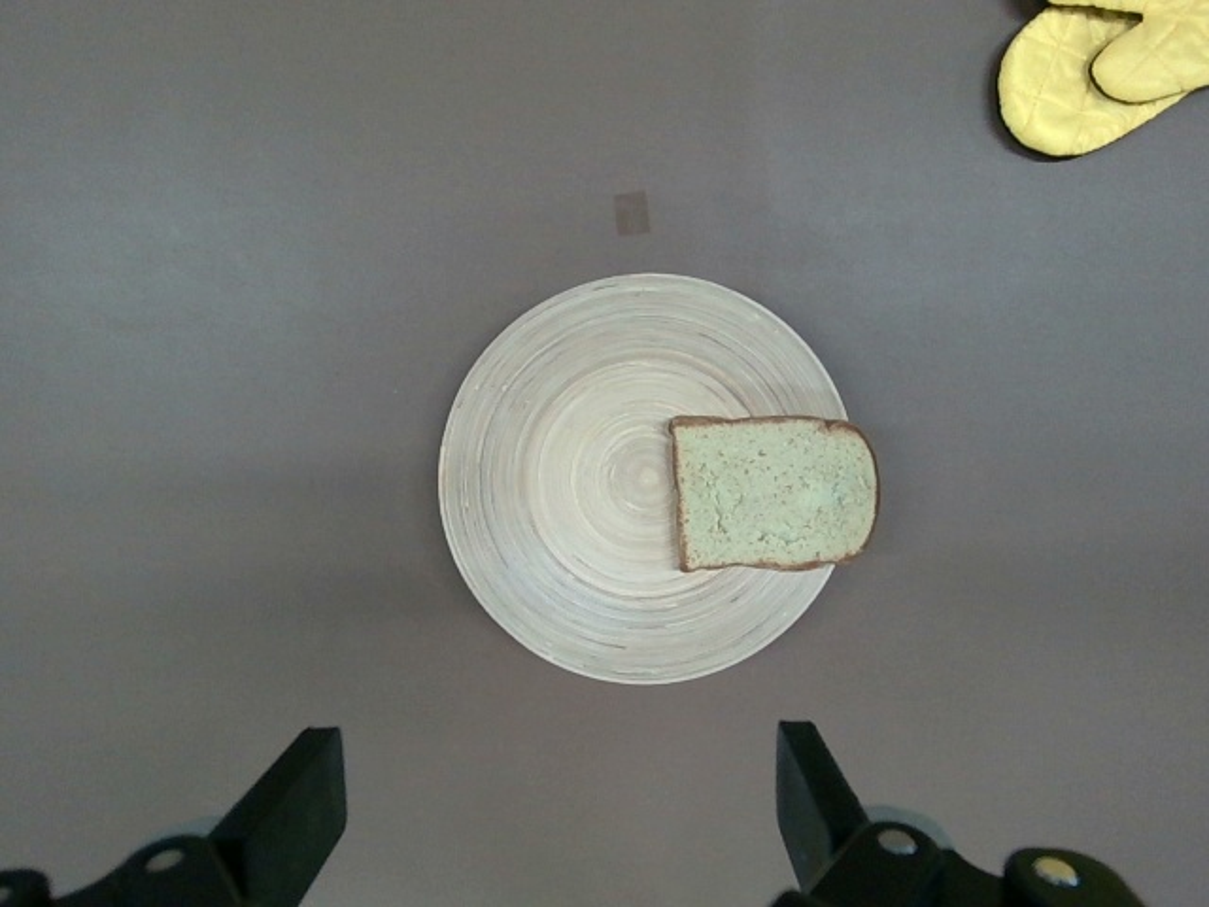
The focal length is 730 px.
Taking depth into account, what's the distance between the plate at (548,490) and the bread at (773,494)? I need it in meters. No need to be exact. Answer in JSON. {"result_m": 0.17}
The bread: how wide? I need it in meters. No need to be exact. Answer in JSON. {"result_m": 0.14}
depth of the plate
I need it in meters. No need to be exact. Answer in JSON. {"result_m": 0.56}
